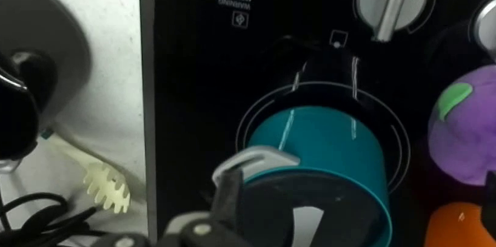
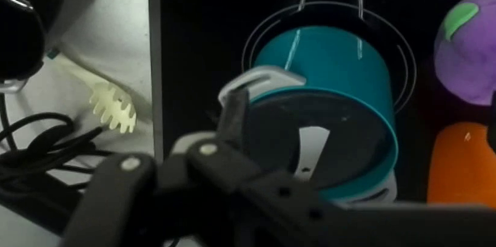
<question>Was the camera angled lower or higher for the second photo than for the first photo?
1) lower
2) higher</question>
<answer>1) lower</answer>
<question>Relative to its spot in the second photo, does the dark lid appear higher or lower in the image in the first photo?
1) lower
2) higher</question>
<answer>1) lower</answer>
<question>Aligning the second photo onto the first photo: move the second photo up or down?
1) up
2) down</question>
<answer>2) down</answer>
